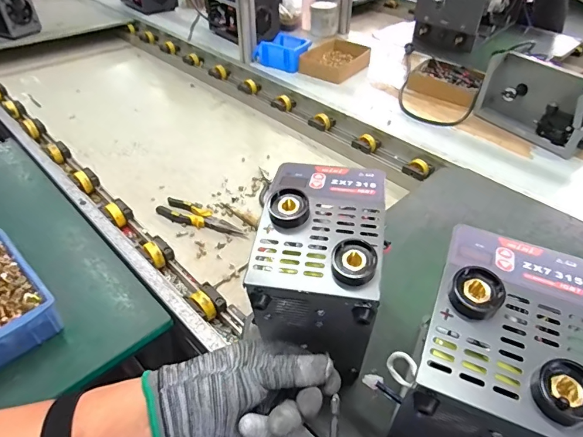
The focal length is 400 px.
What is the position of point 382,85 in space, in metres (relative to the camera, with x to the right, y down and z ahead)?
(0.263, -0.383, 1.132)

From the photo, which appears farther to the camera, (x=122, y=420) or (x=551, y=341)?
(x=122, y=420)

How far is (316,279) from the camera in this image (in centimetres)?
33.6

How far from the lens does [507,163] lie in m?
0.833

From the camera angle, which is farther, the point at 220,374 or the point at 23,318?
the point at 23,318

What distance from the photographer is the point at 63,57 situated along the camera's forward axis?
144.1 centimetres

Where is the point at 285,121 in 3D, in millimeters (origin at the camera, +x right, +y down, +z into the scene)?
(-17, -265, 1090)

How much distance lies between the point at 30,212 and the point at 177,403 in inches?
21.56

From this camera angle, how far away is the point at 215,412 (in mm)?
328

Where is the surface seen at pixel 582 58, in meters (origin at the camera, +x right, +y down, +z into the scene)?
(1.058, -0.581, 1.403)

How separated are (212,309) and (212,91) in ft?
2.834

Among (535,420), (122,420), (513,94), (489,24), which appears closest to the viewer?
(535,420)

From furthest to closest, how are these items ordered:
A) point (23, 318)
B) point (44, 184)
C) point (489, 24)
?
point (489, 24)
point (44, 184)
point (23, 318)

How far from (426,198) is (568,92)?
0.465m

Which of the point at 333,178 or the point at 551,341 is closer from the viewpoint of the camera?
the point at 551,341

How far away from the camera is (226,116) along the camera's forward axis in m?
1.148

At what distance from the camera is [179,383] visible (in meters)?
0.333

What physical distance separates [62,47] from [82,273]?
122.0 centimetres

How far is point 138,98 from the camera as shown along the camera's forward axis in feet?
4.061

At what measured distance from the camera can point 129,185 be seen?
885 mm

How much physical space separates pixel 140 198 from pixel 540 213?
0.779 metres

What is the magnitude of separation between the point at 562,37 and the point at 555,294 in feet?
5.236

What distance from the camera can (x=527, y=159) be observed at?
33.30 inches
